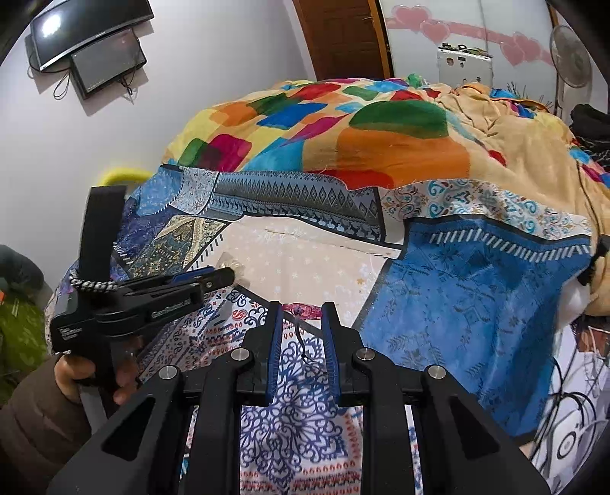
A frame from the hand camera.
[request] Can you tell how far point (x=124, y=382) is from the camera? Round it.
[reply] The depth is 12 centimeters.
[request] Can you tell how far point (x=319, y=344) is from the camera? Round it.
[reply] The depth is 19 centimeters.
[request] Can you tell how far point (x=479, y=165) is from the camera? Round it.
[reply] The depth is 21 centimeters.
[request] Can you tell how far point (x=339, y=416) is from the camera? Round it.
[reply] The depth is 14 centimeters.
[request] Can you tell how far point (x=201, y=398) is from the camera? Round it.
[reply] The depth is 5 centimeters.
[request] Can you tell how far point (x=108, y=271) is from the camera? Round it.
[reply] The depth is 11 centimeters.
